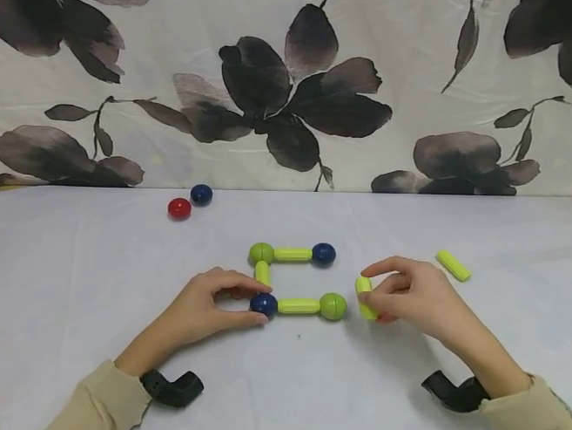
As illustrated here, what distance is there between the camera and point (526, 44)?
0.518m

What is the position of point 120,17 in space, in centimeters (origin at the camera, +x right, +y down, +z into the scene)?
(-18.8, -25.0, 46.0)

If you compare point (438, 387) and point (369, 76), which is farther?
point (369, 76)

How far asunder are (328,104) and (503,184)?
13.42 inches

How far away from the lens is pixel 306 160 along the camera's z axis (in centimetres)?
64.9

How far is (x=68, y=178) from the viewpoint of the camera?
0.660 m

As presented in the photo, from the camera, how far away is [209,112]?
569 mm

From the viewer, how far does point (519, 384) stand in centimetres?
38.0

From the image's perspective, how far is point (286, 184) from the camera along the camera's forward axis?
27.25 inches

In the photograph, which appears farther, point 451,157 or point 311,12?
point 451,157

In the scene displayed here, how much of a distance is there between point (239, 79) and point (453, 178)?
389 mm

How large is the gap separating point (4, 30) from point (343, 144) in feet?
1.528

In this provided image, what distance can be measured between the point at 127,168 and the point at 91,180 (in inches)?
2.83

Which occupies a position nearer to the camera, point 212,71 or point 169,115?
point 212,71

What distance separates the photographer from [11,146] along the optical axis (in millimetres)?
602

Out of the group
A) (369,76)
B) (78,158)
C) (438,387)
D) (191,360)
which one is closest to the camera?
(438,387)

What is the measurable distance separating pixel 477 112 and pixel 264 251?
0.345 metres

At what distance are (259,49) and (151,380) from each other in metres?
0.426

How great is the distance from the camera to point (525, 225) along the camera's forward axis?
67.4cm

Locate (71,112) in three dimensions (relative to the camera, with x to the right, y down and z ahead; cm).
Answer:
(-29.9, -15.9, 56.8)

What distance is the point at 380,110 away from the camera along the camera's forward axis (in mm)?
579

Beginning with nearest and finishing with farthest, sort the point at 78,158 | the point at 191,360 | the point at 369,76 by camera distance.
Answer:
the point at 191,360 < the point at 369,76 < the point at 78,158

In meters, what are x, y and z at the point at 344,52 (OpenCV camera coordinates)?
(0.072, -0.221, 0.511)
